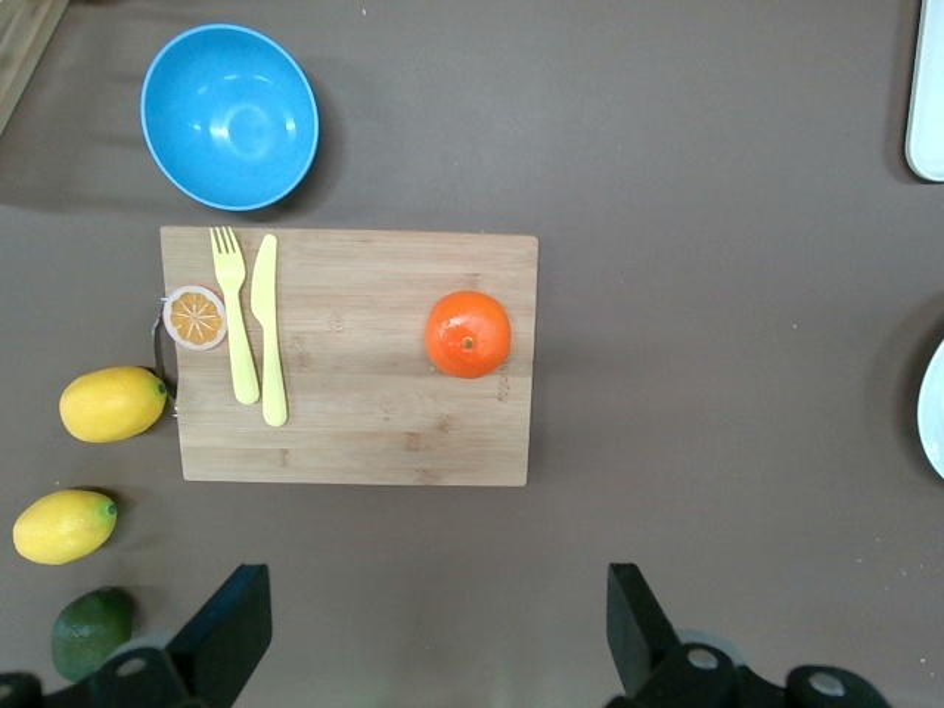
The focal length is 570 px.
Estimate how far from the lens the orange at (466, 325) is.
Approx. 463 mm.
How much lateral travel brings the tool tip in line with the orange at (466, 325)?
Right: 2 mm.
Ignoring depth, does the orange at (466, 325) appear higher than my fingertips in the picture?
Yes.
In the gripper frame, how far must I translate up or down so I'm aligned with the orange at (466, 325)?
Up: 64 mm.
